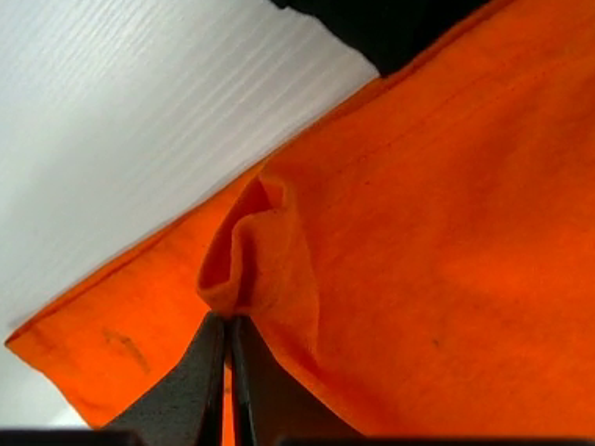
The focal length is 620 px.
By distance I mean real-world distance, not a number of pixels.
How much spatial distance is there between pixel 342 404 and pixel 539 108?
13.3 centimetres

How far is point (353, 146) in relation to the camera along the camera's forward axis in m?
0.211

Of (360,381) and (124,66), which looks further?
(360,381)

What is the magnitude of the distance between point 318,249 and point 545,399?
10.7 centimetres

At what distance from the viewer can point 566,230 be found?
0.214 m

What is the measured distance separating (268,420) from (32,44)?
0.623ft

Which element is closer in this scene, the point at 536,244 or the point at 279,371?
the point at 279,371

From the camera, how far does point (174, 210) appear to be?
0.242m

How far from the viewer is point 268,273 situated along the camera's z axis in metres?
0.166

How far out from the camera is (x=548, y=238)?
0.216 meters

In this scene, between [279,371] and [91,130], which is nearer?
[279,371]

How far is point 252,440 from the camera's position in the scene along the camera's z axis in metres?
0.077

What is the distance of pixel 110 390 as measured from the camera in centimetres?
29.3

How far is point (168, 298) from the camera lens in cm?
26.1

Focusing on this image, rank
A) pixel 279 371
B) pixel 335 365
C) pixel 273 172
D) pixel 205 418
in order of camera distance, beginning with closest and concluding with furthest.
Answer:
pixel 205 418, pixel 279 371, pixel 273 172, pixel 335 365

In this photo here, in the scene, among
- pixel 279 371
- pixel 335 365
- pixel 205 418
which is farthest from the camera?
pixel 335 365

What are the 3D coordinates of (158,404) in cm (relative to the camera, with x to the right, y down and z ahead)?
(-2.1, 2.7, 8.9)

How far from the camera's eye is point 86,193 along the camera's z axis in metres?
0.245

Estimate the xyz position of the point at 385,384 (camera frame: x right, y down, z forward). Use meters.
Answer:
(0.035, 0.065, 0.247)

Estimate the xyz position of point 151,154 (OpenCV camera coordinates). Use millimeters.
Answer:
(-56, -26, 233)

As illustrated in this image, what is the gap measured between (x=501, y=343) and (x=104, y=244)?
0.536ft

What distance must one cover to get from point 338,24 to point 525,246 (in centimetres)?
10.5

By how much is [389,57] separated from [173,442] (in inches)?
4.68
